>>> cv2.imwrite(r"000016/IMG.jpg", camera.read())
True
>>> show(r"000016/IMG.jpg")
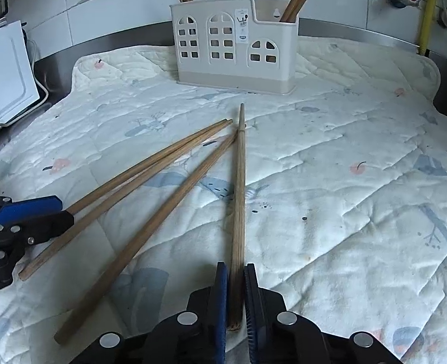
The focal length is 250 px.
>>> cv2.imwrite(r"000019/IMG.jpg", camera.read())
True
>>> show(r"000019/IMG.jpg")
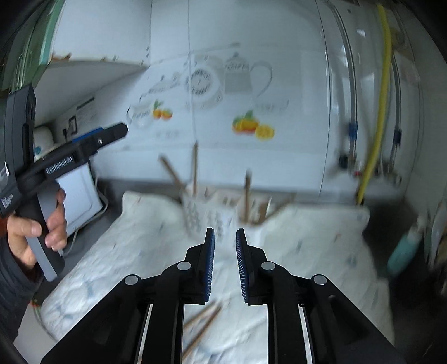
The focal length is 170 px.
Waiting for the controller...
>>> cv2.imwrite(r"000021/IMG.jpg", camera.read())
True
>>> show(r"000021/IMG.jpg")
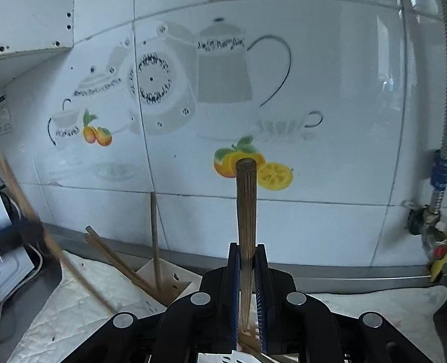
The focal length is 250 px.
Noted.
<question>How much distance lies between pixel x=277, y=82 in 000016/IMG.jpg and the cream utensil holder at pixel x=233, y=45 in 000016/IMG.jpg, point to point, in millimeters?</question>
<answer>The estimated distance from the cream utensil holder at pixel x=233, y=45 in 000016/IMG.jpg to pixel x=277, y=82 in 000016/IMG.jpg is 82 millimetres.</answer>
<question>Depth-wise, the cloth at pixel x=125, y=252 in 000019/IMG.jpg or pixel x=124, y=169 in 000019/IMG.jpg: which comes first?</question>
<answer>Comparing the cloth at pixel x=125, y=252 in 000019/IMG.jpg with pixel x=124, y=169 in 000019/IMG.jpg, the nearer to the camera is the cloth at pixel x=125, y=252 in 000019/IMG.jpg.</answer>
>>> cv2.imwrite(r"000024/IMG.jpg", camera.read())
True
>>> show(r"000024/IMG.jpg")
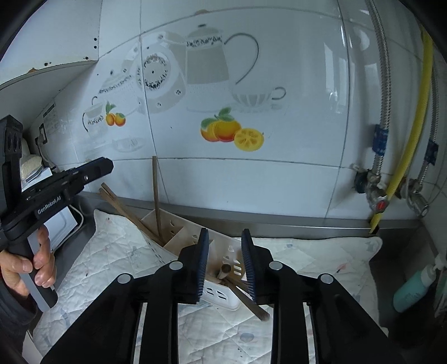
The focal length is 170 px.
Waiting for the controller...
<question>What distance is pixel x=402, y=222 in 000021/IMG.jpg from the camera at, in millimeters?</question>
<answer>The estimated depth of pixel x=402, y=222 in 000021/IMG.jpg from the camera is 274 millimetres.</answer>
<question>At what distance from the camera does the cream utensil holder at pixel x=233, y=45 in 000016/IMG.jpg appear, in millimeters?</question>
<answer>The cream utensil holder at pixel x=233, y=45 in 000016/IMG.jpg sits 317 millimetres from the camera.</answer>
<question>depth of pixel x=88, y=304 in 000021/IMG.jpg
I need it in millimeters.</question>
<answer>Seen from the camera, pixel x=88, y=304 in 000021/IMG.jpg lies at a depth of 414 millimetres.</answer>
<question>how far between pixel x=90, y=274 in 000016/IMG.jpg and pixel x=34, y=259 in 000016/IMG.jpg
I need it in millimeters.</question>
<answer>The vector from pixel x=90, y=274 in 000016/IMG.jpg to pixel x=34, y=259 in 000016/IMG.jpg has a length of 56 millimetres.</answer>
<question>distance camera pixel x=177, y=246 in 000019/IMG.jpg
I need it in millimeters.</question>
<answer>Pixel x=177, y=246 in 000019/IMG.jpg sits 414 millimetres from the camera.</answer>
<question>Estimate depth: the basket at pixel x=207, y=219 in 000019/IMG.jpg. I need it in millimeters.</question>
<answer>The distance from the camera to the basket at pixel x=207, y=219 in 000019/IMG.jpg is 362 millimetres.</answer>
